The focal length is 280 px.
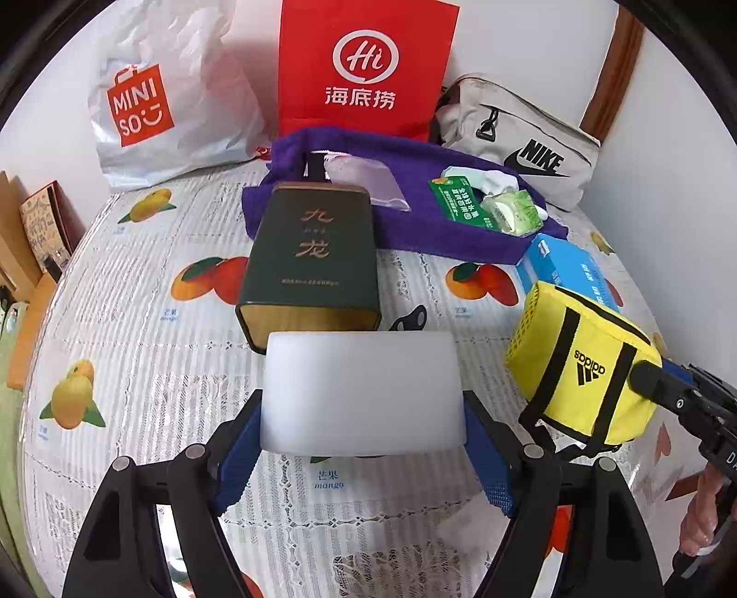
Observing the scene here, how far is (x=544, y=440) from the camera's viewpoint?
0.413ft

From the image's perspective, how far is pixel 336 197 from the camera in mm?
191

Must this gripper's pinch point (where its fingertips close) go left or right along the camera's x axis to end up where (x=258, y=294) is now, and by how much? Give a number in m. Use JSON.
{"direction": "left", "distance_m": 0.054}

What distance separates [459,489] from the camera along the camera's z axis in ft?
0.49

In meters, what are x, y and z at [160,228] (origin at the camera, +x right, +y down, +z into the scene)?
(-0.218, -0.098, 0.234)

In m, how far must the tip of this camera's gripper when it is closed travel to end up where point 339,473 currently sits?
0.06

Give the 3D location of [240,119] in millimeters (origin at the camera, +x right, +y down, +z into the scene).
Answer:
(-156, -253, 266)

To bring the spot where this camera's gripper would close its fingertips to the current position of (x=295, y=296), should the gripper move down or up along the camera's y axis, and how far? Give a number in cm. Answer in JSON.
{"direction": "up", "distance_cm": 4.7}

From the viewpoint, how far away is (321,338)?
112mm

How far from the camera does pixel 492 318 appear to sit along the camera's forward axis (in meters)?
0.23

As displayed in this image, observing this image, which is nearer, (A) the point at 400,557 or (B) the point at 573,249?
(A) the point at 400,557

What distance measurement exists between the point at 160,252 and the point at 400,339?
24.8cm

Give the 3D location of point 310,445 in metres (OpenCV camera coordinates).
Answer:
(-0.019, 0.044, 0.092)

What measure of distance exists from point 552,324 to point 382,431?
10.6 centimetres

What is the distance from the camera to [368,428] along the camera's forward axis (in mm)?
96

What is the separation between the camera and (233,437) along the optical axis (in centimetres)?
7.9

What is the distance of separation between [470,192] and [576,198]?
309 mm

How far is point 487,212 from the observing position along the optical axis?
28.3 cm

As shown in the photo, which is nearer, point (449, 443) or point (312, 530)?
point (449, 443)

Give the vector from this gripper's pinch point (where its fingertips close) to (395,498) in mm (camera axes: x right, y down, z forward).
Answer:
(19, 73, 14)

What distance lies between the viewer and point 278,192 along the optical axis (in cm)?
18.8

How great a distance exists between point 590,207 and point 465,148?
1.520 feet

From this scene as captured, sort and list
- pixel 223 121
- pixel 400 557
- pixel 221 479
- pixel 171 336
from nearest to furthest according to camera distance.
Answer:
pixel 221 479 → pixel 400 557 → pixel 171 336 → pixel 223 121

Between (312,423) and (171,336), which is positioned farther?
(171,336)

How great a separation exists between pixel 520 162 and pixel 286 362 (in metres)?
0.47

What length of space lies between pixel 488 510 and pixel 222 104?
1.502 ft

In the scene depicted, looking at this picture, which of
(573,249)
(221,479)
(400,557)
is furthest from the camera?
(573,249)
